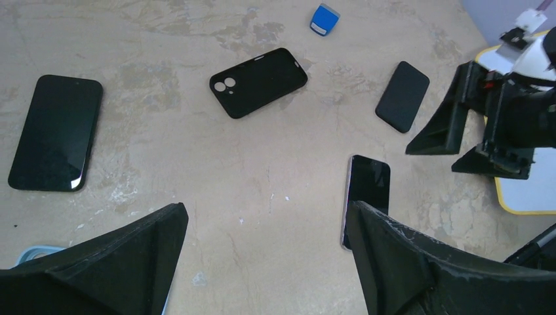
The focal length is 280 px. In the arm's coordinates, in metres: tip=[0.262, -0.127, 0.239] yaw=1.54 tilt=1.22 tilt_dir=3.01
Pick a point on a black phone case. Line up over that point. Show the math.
Black phone case: at (398, 105)
Going straight down, the gripper lands at: (226, 245)
Offset right in the image ≈ 0.289 m
Offset up in the image ≈ 0.246 m
Image right, in the arm's axes = (cos(yaw), sin(yaw)) = (cos(1.54), sin(1.54)) = (0.031, 1.000)
Image up, in the arm's axes = (-sin(yaw), cos(yaw)) = (-1.000, 0.031)
Move = offset right × image right + offset up × image up = 0.289 × (0.031, 1.000) + 0.246 × (-1.000, 0.031) = (-0.237, 0.297) m
Goal = tip + move = (0.262, -0.127) + (-0.237, 0.297) = (0.025, 0.170) m
Distance to move = √((-0.237)² + 0.297²) = 0.380 m
Already lined up (within 0.02 m)? 0.380 ≥ 0.02, so no
